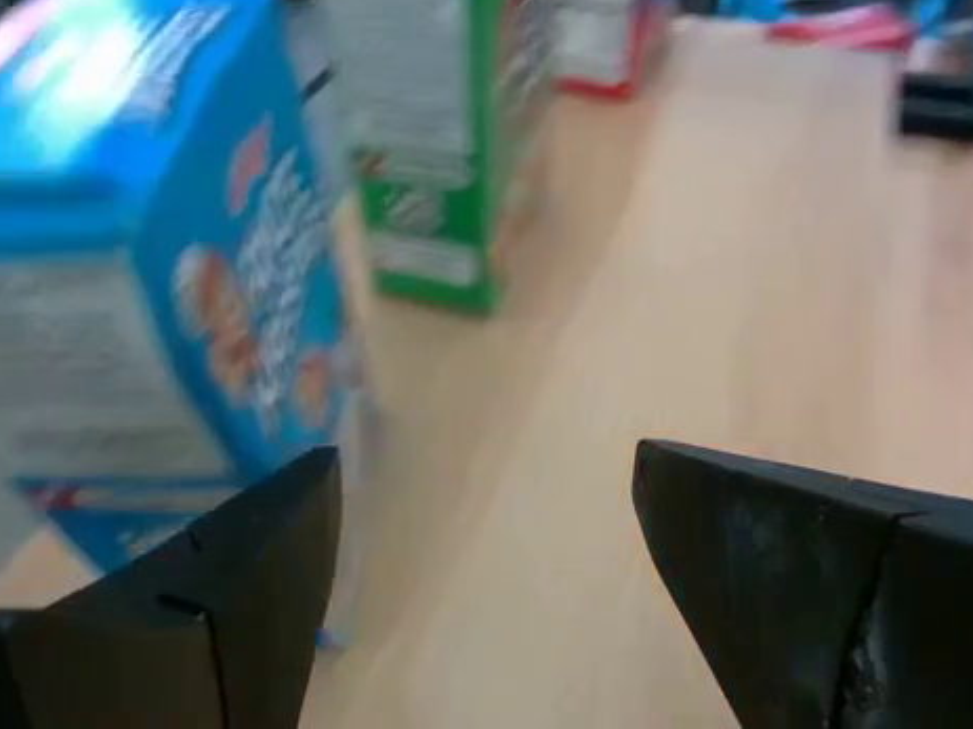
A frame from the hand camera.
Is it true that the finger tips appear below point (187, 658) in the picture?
nope
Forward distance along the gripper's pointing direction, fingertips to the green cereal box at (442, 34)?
0.081 m
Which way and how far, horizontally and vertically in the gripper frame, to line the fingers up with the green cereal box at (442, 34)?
left: 0.006 m; up: 0.073 m
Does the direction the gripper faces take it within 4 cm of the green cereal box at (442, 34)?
nope
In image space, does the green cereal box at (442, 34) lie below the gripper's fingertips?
nope
